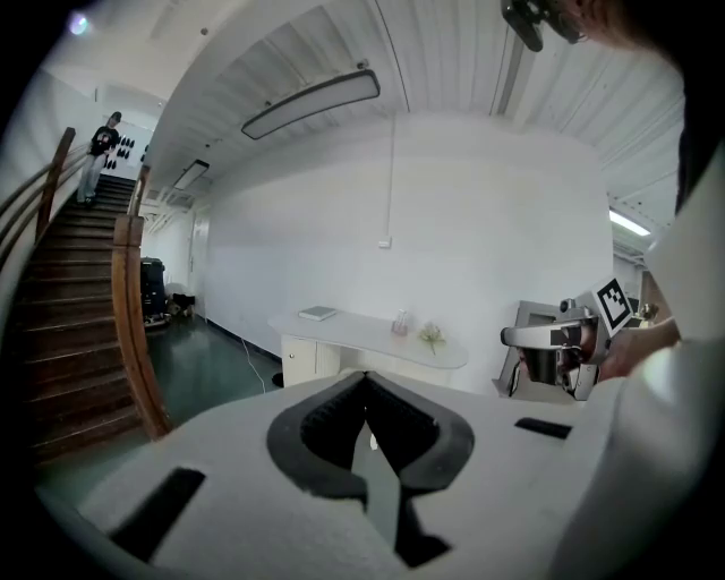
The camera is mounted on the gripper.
distance from camera to the spot at pixel (x=417, y=228) (centimeters) ... 119
the spot at pixel (x=512, y=220) distance from lens (centimeters) ... 95
the spot at pixel (x=303, y=257) to the spot at pixel (x=347, y=203) dist (centimeters) ... 64
depth at the spot at pixel (x=303, y=257) (centimeters) ... 155
